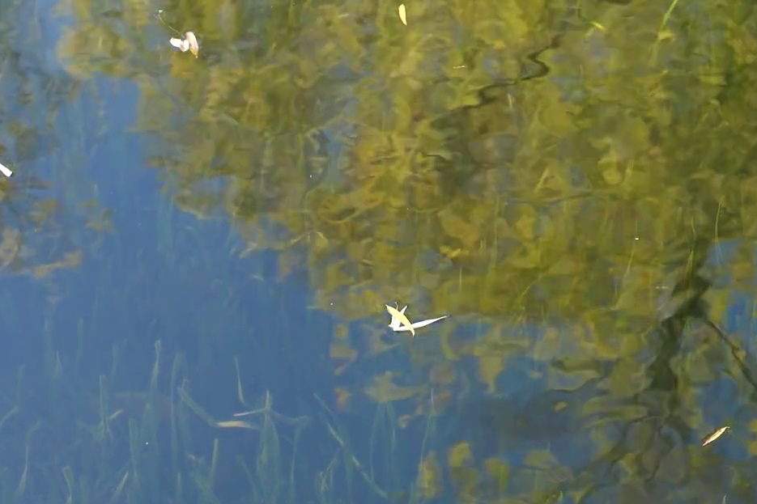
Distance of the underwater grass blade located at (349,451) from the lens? 205 centimeters
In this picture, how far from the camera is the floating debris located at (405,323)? 210 centimeters
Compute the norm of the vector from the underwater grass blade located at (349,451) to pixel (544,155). 57 centimeters
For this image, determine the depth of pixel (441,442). 205 centimeters
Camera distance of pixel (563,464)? 205 centimeters
